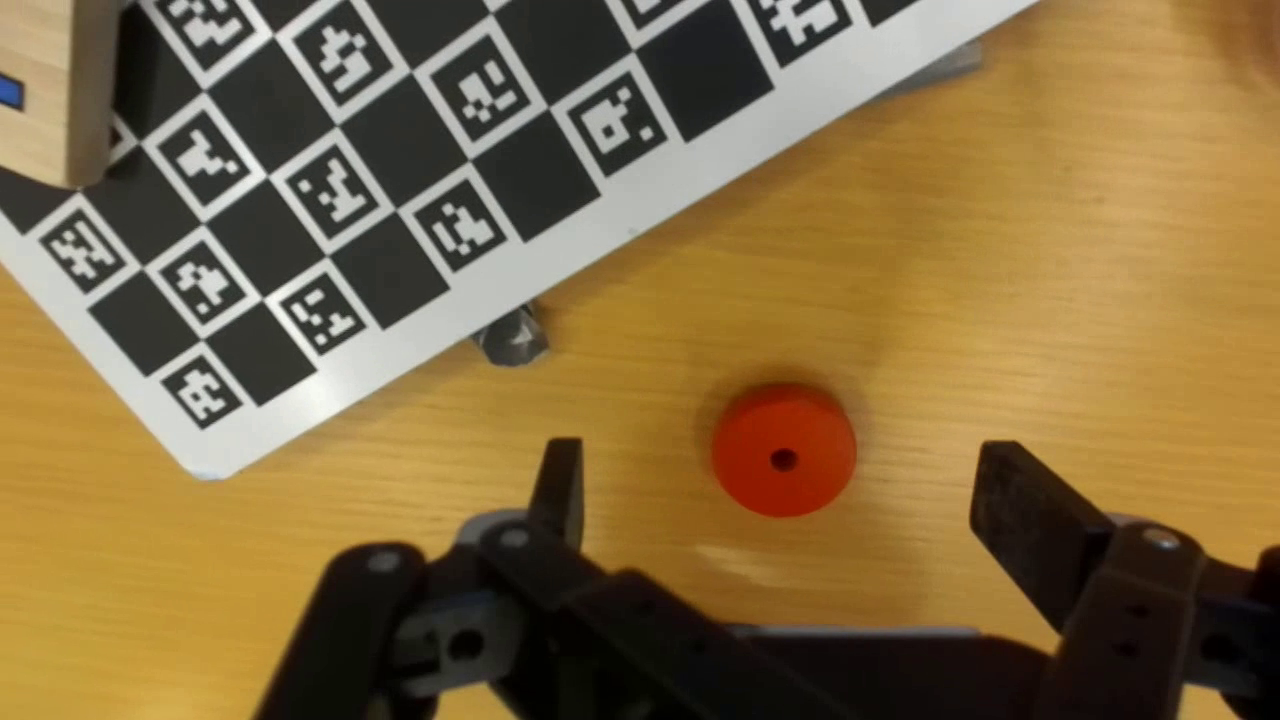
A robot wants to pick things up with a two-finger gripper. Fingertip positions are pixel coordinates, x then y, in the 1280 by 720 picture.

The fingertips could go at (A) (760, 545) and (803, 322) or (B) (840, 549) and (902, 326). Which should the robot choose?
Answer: A

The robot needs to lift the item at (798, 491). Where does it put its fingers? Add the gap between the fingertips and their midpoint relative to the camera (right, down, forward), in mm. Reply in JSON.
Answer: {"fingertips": [[672, 465], [894, 419]], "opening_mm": 60, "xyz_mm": [37, 21, 195]}

